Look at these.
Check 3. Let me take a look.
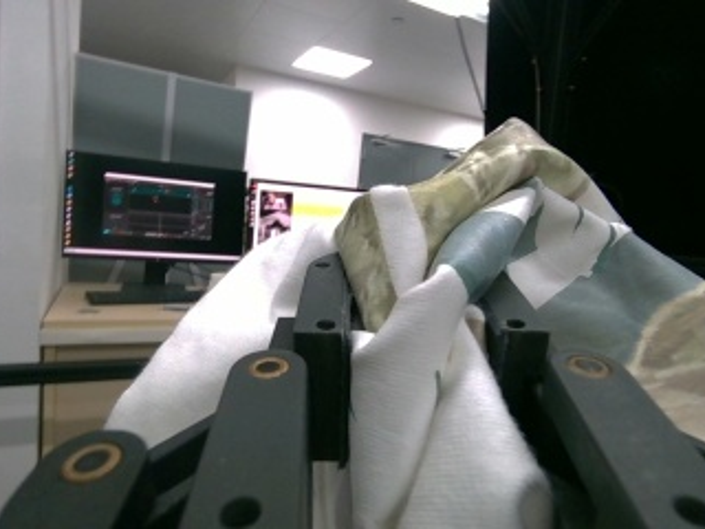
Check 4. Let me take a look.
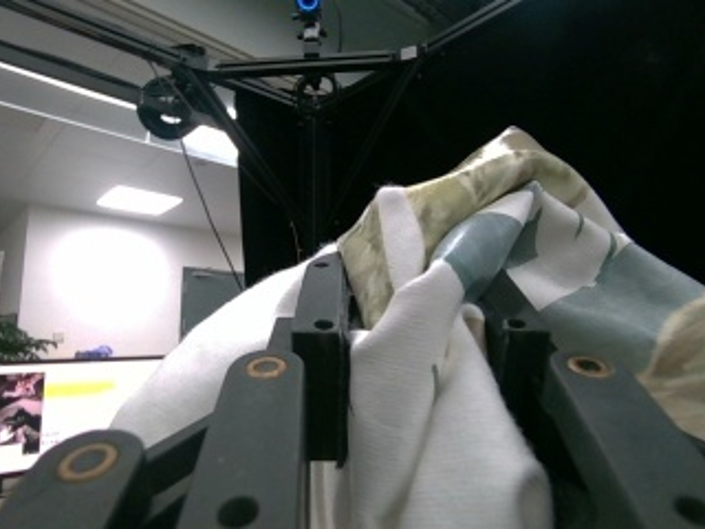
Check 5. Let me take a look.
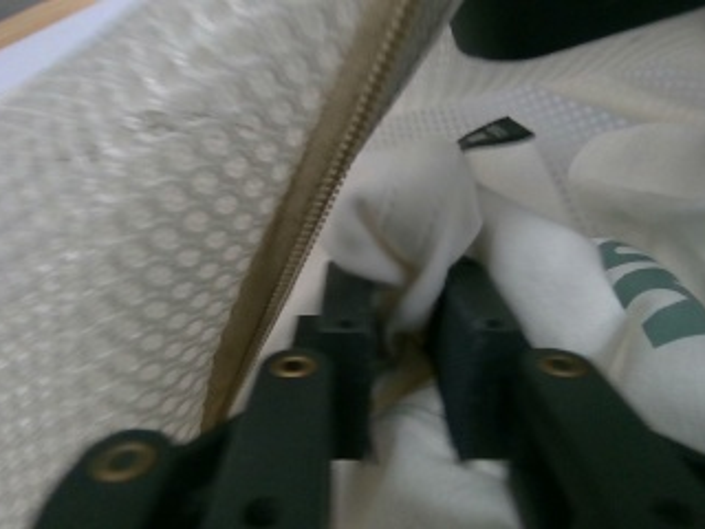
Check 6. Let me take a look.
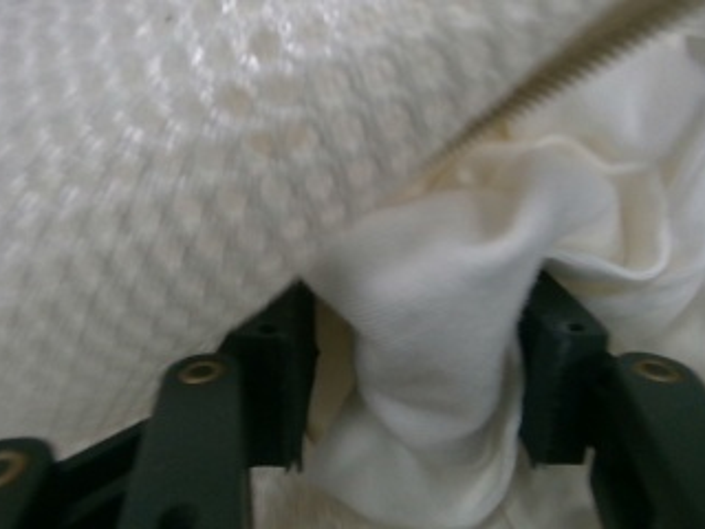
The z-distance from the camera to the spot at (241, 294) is 0.09 m.
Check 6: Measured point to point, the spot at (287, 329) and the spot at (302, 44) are 0.05 m apart.
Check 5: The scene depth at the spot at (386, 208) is 0.09 m.
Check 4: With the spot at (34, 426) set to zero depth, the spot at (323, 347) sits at -1.46 m.
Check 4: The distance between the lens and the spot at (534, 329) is 0.08 m.
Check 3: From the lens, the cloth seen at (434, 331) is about 0.08 m away.
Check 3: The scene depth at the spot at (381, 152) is 5.38 m.
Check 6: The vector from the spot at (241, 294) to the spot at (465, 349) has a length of 0.04 m.
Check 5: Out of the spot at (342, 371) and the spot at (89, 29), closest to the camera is the spot at (342, 371).
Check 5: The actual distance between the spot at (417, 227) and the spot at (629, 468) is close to 0.05 m.
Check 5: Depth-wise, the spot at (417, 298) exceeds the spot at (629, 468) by 0.04 m.
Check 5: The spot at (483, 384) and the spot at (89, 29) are 0.32 m apart.
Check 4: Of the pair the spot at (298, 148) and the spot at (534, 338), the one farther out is the spot at (298, 148).
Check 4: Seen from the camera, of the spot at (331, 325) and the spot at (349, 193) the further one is the spot at (349, 193).
